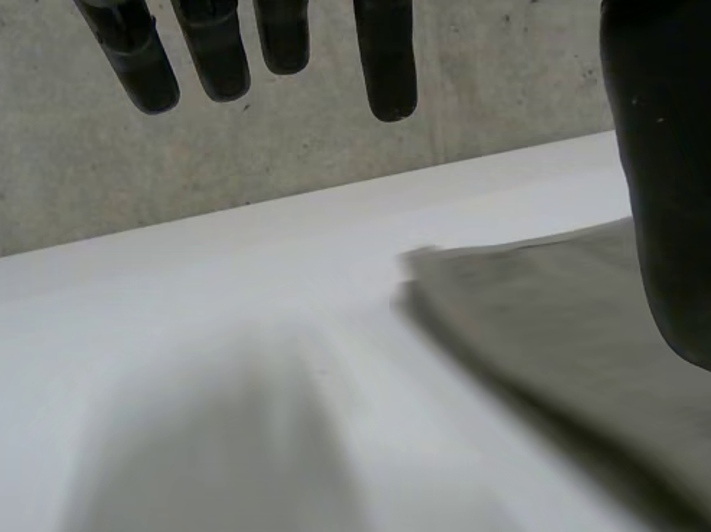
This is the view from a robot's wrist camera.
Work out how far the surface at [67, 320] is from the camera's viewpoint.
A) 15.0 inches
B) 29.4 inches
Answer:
A)
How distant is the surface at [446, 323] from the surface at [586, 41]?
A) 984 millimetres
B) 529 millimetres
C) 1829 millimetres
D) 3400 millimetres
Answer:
B)
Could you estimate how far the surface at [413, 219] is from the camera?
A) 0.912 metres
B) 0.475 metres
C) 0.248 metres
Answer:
B)
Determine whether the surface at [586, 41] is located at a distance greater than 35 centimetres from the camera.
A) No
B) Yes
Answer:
B)
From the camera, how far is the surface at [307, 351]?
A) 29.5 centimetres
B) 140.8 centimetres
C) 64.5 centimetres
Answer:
A)
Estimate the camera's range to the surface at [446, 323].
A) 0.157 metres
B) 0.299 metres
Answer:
B)
